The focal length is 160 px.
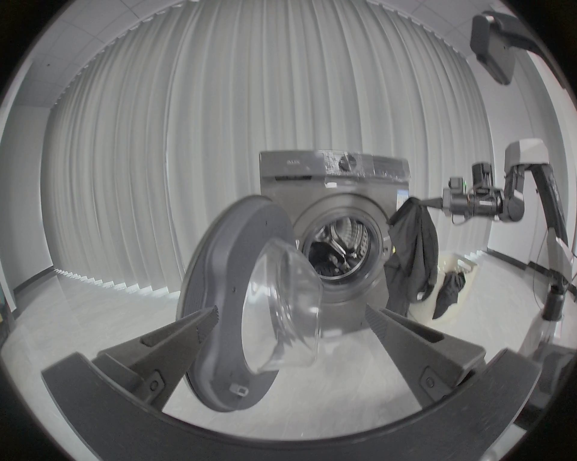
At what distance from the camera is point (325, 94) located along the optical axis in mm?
792

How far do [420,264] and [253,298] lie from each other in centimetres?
42.7

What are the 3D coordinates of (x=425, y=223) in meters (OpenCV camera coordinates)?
(0.366, -0.016, 0.332)

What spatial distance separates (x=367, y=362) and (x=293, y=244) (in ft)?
2.125

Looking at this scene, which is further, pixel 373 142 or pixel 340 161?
pixel 373 142

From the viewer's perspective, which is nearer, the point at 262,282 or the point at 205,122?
the point at 262,282

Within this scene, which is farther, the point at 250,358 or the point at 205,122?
the point at 205,122

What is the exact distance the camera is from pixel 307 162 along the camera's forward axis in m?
0.480

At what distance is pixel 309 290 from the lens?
0.411m

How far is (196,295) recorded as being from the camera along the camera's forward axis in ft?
0.471

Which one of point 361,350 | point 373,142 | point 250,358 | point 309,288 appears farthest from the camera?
point 373,142

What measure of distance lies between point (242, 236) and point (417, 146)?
1366mm

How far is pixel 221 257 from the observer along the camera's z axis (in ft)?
0.545

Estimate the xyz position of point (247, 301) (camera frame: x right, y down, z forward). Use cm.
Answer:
(-5.8, 10.1, 20.4)

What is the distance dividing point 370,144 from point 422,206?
74.9cm

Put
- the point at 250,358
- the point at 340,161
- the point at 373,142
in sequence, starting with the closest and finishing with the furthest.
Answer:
the point at 250,358
the point at 340,161
the point at 373,142

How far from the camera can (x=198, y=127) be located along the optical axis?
0.741 m

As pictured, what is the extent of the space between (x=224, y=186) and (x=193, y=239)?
39.5 centimetres

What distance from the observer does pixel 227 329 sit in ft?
0.521

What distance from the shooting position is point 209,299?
0.153 meters

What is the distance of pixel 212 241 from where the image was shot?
0.172 meters

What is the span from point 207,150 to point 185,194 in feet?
0.987

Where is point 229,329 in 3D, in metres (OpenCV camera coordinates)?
(-0.071, 0.121, 0.162)
